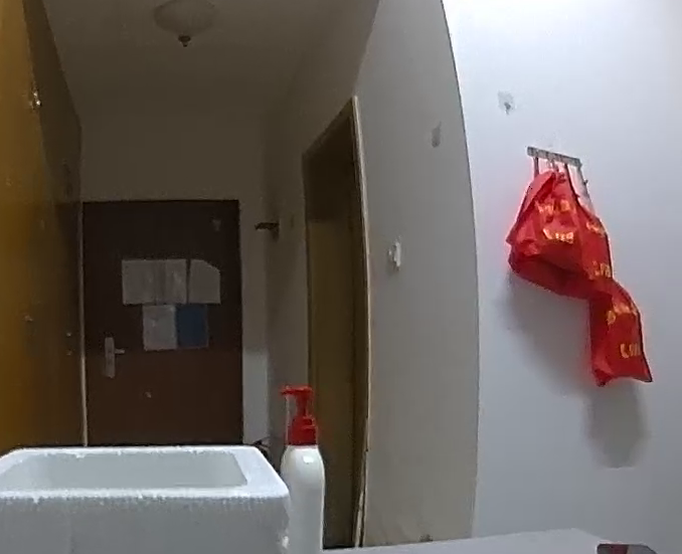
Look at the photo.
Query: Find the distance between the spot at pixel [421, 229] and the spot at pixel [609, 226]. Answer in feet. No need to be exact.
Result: 2
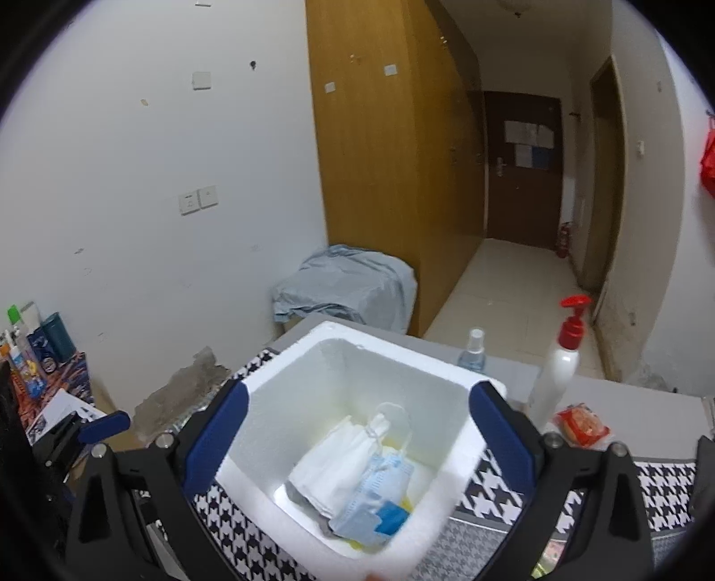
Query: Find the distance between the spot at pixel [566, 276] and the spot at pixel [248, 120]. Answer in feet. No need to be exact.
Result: 10
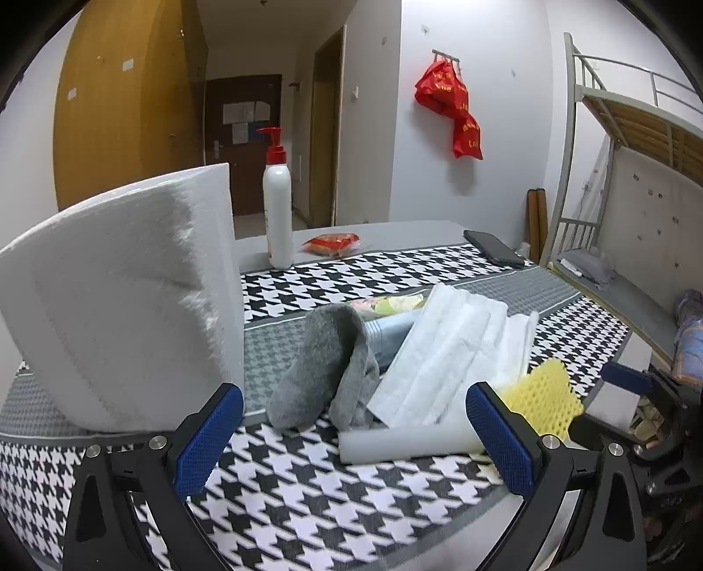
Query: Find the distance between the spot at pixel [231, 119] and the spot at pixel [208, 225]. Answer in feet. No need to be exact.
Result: 13
